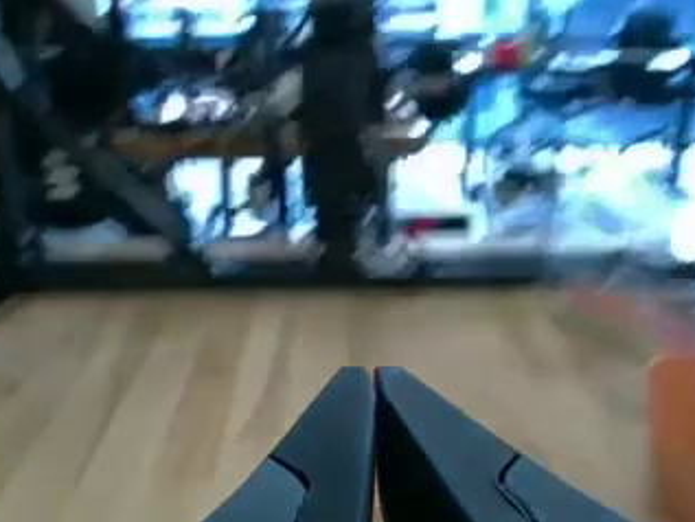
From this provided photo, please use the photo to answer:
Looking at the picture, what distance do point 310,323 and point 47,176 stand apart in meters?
0.327

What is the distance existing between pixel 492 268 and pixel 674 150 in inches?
150.39

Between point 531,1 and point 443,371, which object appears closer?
point 443,371

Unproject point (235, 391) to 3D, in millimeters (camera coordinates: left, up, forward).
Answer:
(91, -106, 574)

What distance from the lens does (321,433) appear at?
0.081m

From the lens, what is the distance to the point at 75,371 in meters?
0.604

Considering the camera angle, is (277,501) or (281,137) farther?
(281,137)

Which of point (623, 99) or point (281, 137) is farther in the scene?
point (623, 99)

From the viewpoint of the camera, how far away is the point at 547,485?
7.0cm

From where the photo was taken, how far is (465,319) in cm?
71.0

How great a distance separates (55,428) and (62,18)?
414 mm

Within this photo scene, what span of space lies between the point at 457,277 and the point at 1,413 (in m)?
0.471

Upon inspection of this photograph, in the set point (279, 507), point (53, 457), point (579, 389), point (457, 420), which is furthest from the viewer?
point (579, 389)

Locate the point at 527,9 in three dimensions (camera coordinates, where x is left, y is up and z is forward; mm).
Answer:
(-959, 1345, 3935)

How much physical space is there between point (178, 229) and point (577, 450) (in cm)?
46.7

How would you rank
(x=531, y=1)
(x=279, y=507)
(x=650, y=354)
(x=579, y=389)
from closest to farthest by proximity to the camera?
(x=279, y=507) → (x=579, y=389) → (x=650, y=354) → (x=531, y=1)

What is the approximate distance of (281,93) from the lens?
0.565 meters

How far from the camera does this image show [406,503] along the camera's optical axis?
8.5 centimetres

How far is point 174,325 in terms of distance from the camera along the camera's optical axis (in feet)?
2.284

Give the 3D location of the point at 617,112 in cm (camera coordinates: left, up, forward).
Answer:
(-150.2, 82.5, 410.0)

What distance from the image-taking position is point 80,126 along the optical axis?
2.384 ft

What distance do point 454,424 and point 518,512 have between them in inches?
0.83

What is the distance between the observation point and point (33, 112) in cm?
72.0
